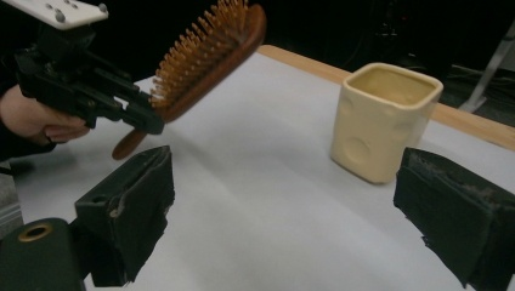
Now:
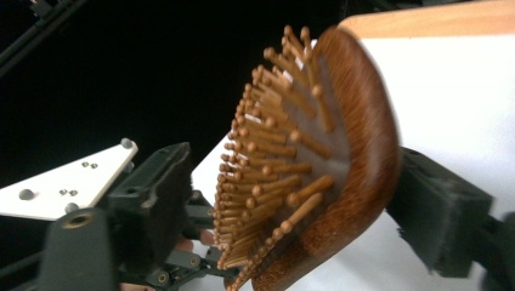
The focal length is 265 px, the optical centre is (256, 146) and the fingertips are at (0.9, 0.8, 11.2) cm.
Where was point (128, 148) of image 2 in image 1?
[102, 11]
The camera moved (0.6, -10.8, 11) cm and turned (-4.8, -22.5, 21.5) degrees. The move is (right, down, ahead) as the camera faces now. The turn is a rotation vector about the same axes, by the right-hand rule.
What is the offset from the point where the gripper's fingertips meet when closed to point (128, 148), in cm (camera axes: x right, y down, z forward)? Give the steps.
In image 1: (102, 11)
Lens distortion: small
Without the rotation = (102, 11) rotated by (4.8, 22.5, -21.5) degrees = (180, 47)
Parallax in y = 47 - 148 = -101 px
Pixels from centre = 47 - 146 = -99 px
Depth = (focal length × move down - pixels from centre × move ahead) / parallax = (265 × (-10.8) - (-99) × 11) / (-101) = (-2862 - (-1089)) / (-101) = -1773 / (-101) = 17.6 cm
Right of the camera = (x - centre x) × depth / focal length = (128 - 256) × 17.6 / 265 = -8.5 cm
Down from the camera = (y - centre y) × depth / focal length = (148 - 146) × 17.6 / 265 = 0.1 cm
Offset = (right, down, depth) - fingertips = (-8.5, 0.1, 17.6) - (0.9, 0.8, 11.2) = (-9.4, -0.7, 6.4) cm
Between the fingers? no
